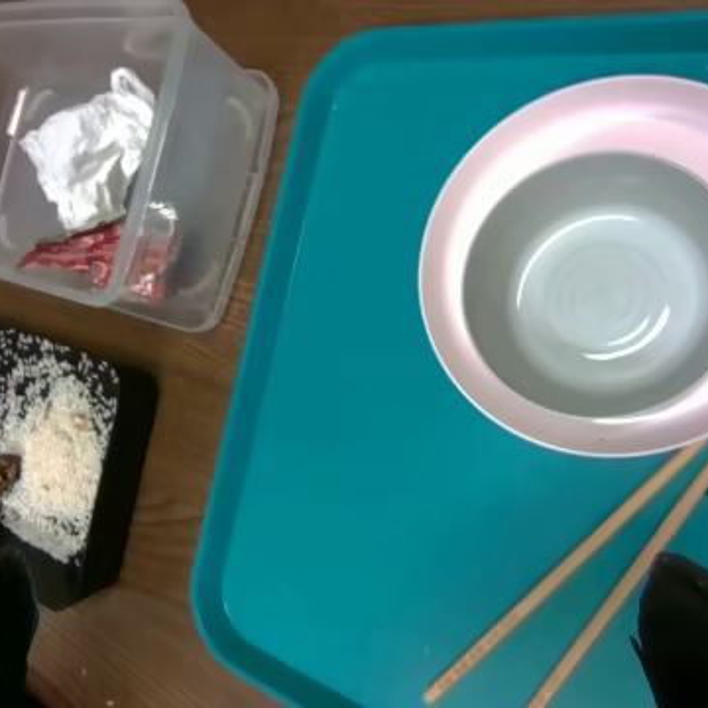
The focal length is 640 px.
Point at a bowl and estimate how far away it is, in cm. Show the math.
Pixel: (626, 264)
Opposite edges: (627, 77), (627, 455)
Apparent span = 455 − 77 = 378 px
True span ≈ 18.0 cm
Depth = focal length × true span ÷ apparent span = 640 × 18.0 ÷ 378 = 30.5 cm
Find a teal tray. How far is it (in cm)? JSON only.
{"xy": [394, 518], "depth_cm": 36.7}
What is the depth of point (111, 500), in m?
0.458
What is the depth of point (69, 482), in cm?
50.7
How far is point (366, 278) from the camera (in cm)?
39.2
